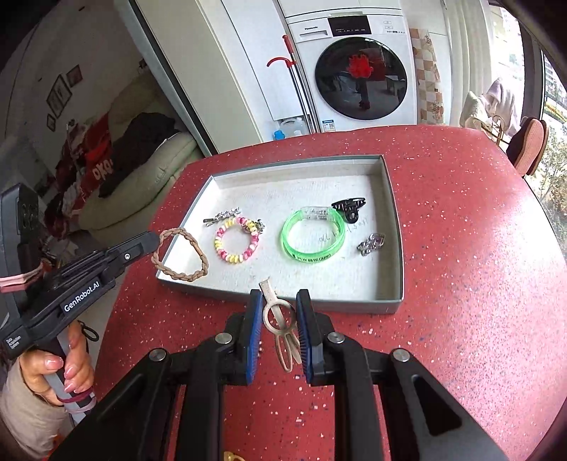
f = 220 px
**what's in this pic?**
A gripper is over a red speckled table, near a shallow tray of bracelets and hair clips, with a room in the background.

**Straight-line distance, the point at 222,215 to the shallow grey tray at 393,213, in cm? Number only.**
24.3

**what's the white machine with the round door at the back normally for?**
Washing or drying clothes

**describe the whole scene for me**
A two-fingered black gripper points at a glossy red speckled table, with a cream clip between its fingertips. A shallow tray on the table holds a green band, a beaded bracelet and some hair clips, and a braided bracelet hangs over its edge. A hand holds another black gripper on the left, and there's a front-loading machine, a sofa and a chair further back.

